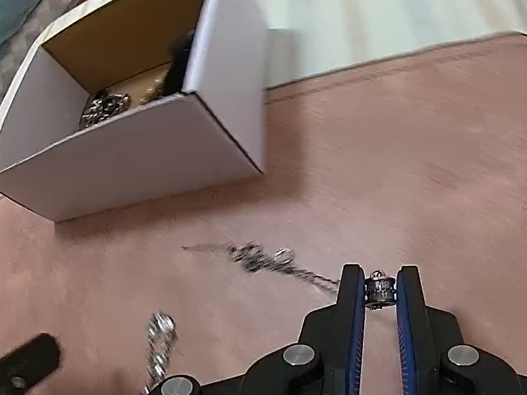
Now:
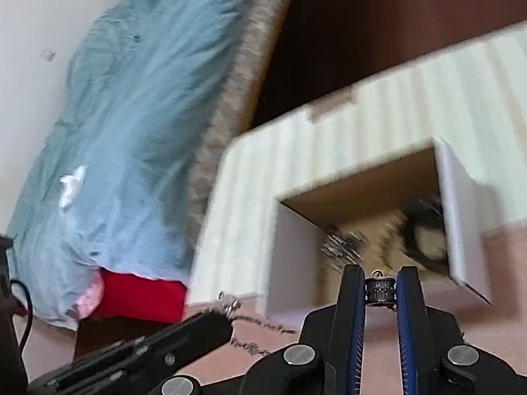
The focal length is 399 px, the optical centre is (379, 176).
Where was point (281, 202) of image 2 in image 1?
[42, 46]
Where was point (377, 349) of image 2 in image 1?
[114, 242]
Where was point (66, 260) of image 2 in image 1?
out of view
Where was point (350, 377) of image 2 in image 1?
on the gripper
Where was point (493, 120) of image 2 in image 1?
out of view
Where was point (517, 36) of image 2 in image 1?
out of view
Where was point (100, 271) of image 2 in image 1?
out of view
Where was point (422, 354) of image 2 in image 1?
on the gripper
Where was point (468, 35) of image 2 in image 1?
out of view
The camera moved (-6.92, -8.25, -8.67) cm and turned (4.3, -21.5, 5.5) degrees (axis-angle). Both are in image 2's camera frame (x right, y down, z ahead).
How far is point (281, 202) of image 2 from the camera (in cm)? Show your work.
Match in image 1: (42, 46)
Lens distortion: too large to triangulate
Depth by eye ~ 38.3 cm
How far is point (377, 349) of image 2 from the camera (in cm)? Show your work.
Match in image 1: (114, 242)
Lens distortion: too large to triangulate
Depth by eye ~ 32.3 cm
